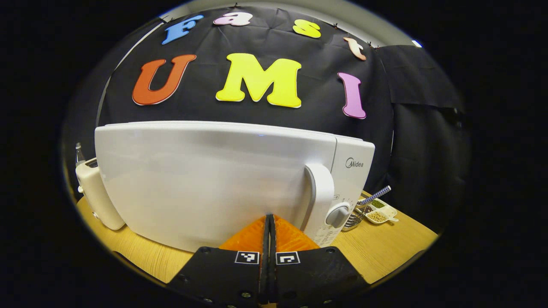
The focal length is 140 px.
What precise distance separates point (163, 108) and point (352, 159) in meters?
0.64

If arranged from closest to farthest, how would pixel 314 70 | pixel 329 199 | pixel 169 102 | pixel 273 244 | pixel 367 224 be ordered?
pixel 273 244, pixel 329 199, pixel 367 224, pixel 169 102, pixel 314 70

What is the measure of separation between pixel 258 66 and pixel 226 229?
63.3 centimetres

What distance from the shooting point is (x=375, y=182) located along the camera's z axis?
28.79 inches

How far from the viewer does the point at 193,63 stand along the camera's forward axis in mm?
386

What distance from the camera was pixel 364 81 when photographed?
588 millimetres

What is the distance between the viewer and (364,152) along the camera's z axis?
138mm

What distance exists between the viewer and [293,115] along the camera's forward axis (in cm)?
54.8

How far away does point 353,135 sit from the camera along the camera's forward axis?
0.63m

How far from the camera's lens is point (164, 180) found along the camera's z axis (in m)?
0.10

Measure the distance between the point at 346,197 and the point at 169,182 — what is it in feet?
0.66

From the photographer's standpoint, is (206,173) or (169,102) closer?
(206,173)

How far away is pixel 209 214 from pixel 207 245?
0.244ft

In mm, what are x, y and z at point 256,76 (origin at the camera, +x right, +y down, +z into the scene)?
(-66, -376, 479)

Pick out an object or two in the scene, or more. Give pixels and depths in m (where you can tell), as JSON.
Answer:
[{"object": "cream toaster", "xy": [96, 194]}, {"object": "grey dial", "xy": [338, 216], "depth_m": 0.146}, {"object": "vertical handle", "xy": [320, 192], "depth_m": 0.106}, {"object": "white microwave oven", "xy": [205, 179], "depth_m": 0.110}]

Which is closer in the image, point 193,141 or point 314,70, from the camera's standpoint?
point 193,141

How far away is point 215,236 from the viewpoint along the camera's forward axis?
12.9 cm

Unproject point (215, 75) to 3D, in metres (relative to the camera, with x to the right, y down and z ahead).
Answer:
(-0.235, -0.374, 0.434)
